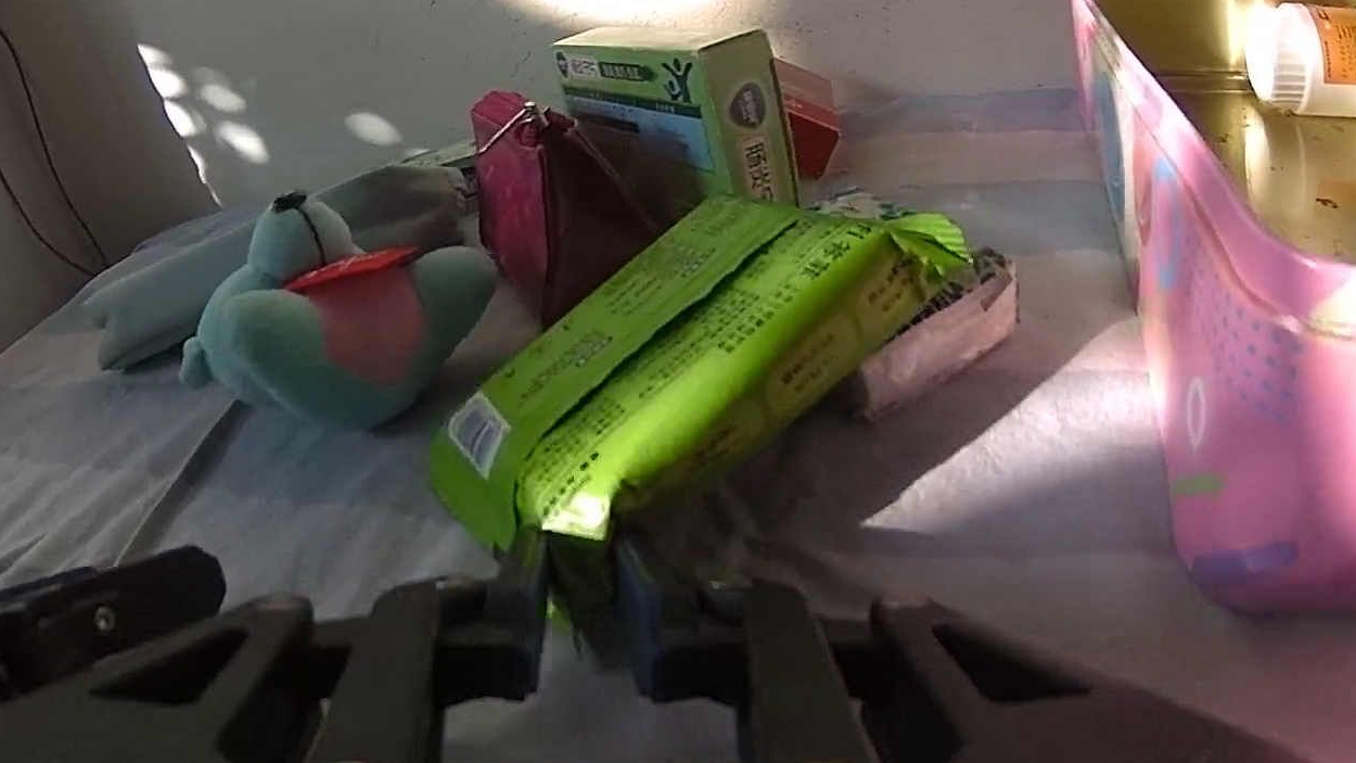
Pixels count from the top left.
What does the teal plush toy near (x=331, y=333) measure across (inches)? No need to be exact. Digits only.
2
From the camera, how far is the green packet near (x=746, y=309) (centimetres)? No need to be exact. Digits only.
15
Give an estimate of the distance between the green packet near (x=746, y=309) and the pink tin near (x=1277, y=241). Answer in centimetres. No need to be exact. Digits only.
10
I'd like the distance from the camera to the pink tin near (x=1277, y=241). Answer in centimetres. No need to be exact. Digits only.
9
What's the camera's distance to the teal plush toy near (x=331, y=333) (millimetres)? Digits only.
227
